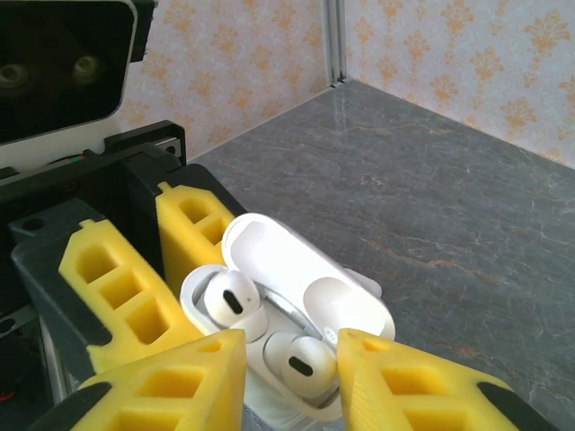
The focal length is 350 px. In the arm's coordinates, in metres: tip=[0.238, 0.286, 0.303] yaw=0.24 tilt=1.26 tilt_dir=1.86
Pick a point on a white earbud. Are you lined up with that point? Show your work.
White earbud: pixel (304, 361)
Spot straight below the gripper: (294, 350)
Gap right in the picture ≈ 0.003 m
Gap up in the picture ≈ -0.003 m
Picture right, in the arm's axes = (cos(yaw), sin(yaw)) = (cos(0.24), sin(0.24)) = (0.971, 0.238)
Picture up, in the arm's axes = (-sin(yaw), cos(yaw)) = (-0.238, 0.971)
Move = gap right · picture right + gap up · picture up = 0.003 · (0.971, 0.238) + (-0.003) · (-0.238, 0.971) = (0.004, -0.002) m
Target = tip + move = (0.238, 0.286) + (0.004, -0.002) = (0.242, 0.284) m
Length of the move = √(0.004² + (-0.002)²) = 0.004 m
Lined up (within 0.02 m)? 0.004 < 0.02, so yes
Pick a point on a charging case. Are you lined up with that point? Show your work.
Charging case: pixel (338, 298)
Spot straight below the gripper: (294, 350)
Gap right in the picture ≈ 0.014 m
Gap up in the picture ≈ 0.015 m
Picture right, in the arm's axes = (cos(yaw), sin(yaw)) = (cos(0.24), sin(0.24)) = (0.971, 0.238)
Picture up, in the arm's axes = (-sin(yaw), cos(yaw)) = (-0.238, 0.971)
Move = gap right · picture right + gap up · picture up = 0.014 · (0.971, 0.238) + 0.015 · (-0.238, 0.971) = (0.010, 0.018) m
Target = tip + move = (0.238, 0.286) + (0.010, 0.018) = (0.248, 0.304) m
Length of the move = √(0.010² + 0.018²) = 0.021 m
Lined up (within 0.02 m)? 0.021 ≥ 0.02, so no
